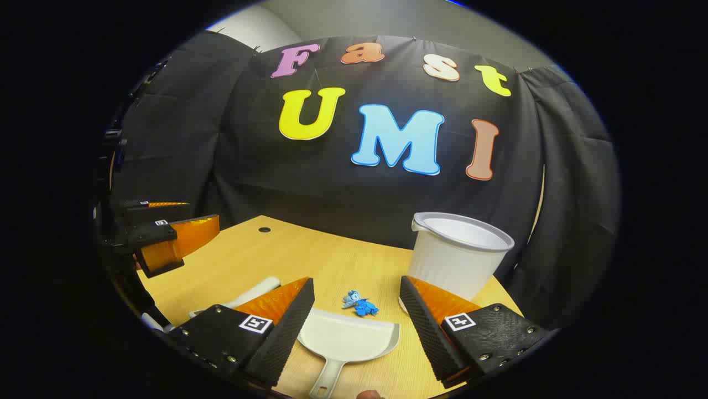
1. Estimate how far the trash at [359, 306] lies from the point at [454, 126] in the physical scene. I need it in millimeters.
766 mm
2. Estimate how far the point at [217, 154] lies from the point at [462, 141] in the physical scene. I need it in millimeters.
1311 mm
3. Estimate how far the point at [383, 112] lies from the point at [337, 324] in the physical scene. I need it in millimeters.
786 mm
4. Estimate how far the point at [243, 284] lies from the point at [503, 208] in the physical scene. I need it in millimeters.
1012 mm
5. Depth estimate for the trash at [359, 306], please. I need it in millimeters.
330 mm
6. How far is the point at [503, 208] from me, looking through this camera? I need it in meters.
0.596 m
